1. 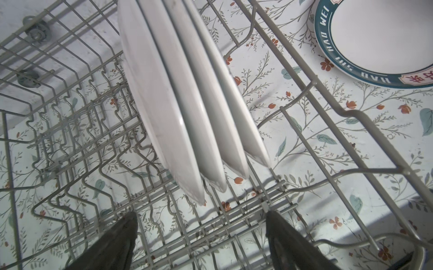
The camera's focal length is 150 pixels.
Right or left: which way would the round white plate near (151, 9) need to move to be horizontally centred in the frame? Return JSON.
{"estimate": "right"}
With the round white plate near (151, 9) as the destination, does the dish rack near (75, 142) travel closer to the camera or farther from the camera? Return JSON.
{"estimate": "closer"}
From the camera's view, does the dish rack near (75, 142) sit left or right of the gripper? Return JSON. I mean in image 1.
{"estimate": "left"}
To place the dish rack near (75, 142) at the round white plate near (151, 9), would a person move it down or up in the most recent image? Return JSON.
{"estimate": "up"}
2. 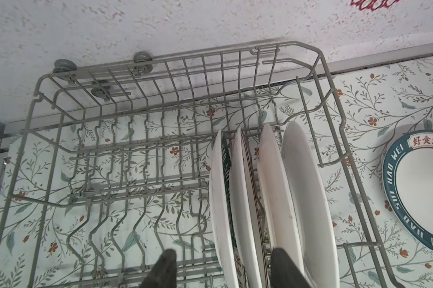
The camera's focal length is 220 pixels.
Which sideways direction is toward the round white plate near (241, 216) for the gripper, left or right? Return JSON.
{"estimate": "right"}
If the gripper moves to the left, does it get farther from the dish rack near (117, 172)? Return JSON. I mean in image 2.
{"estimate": false}
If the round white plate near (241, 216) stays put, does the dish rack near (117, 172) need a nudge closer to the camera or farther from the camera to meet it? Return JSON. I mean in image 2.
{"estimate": "closer"}
